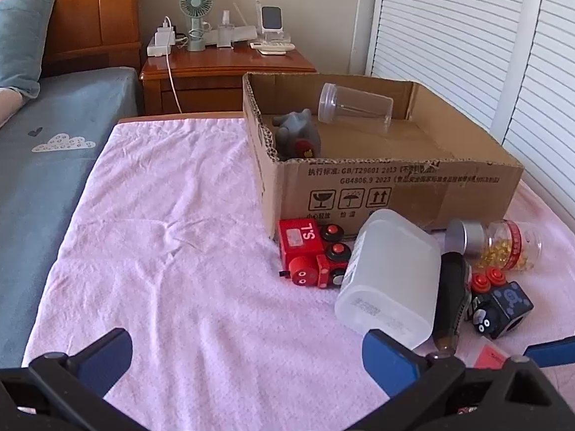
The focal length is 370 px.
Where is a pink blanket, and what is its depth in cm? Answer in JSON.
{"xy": [167, 253], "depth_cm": 29.2}
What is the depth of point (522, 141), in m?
0.57
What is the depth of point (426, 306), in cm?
19.8
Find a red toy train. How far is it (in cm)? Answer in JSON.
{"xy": [314, 253], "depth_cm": 26.0}
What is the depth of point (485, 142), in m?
0.33
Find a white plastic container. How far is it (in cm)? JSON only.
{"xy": [391, 282], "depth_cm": 20.7}
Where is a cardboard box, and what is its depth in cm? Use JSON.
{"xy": [435, 167], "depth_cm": 26.6}
